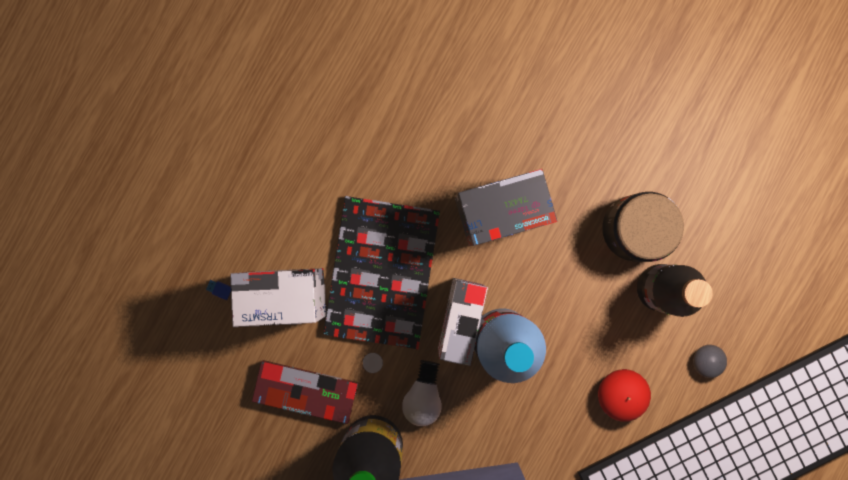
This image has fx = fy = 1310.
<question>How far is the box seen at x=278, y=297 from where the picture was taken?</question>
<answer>150 cm.</answer>
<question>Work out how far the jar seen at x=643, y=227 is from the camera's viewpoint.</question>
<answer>154 cm.</answer>
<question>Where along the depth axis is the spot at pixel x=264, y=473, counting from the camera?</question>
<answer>166 cm.</answer>
